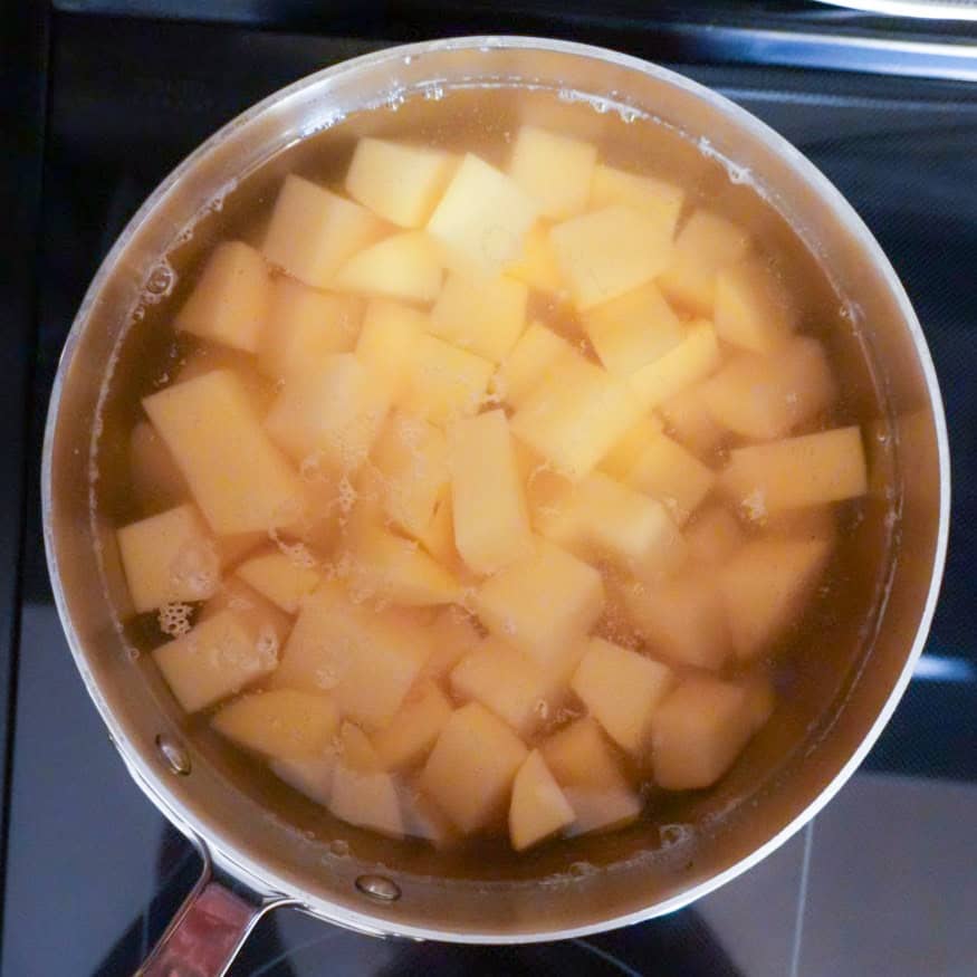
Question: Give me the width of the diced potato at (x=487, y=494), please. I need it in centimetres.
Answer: 1.7

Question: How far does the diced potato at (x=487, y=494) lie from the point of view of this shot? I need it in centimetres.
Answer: 42.5

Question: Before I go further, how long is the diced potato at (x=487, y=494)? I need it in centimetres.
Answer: 3.6

